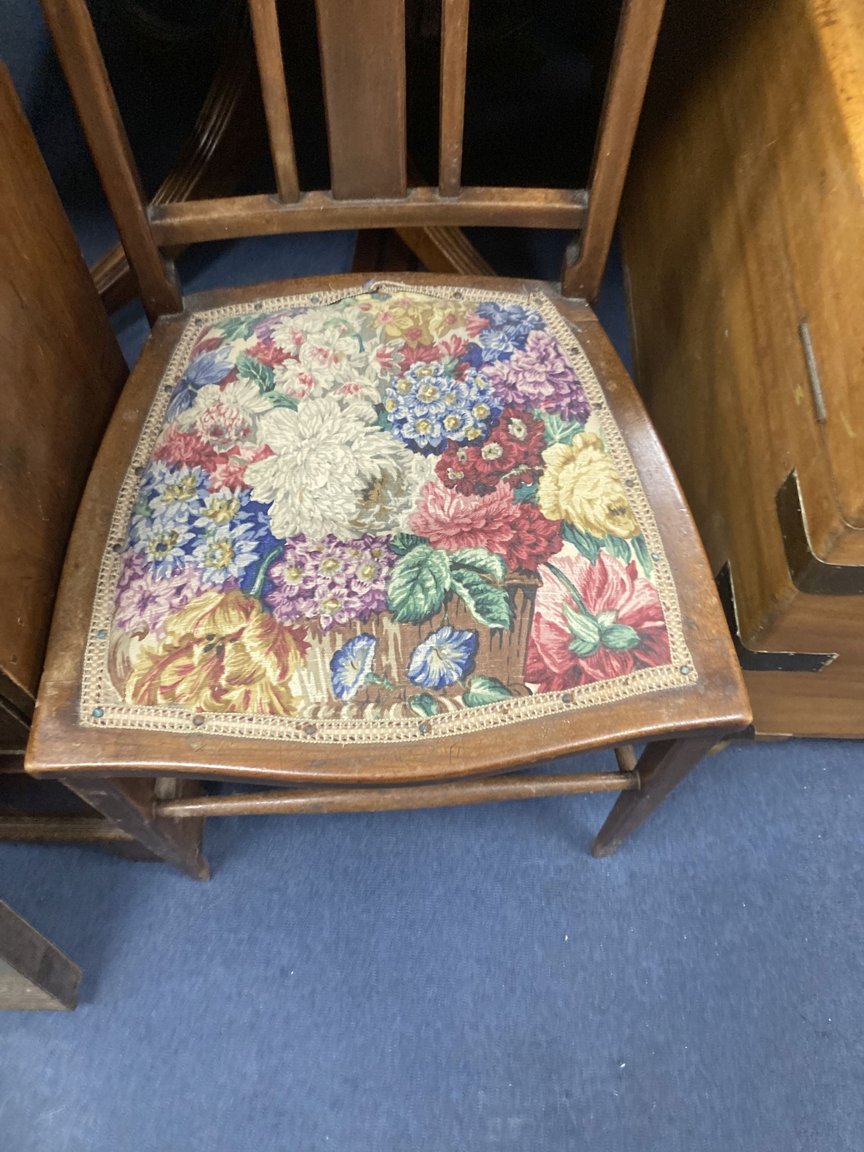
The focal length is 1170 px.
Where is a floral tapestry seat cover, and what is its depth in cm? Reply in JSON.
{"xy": [380, 527], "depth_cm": 71.5}
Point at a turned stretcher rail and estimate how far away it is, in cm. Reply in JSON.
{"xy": [398, 796], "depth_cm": 77.4}
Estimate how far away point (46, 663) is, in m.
0.671
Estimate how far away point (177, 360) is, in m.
0.778
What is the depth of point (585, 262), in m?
0.779
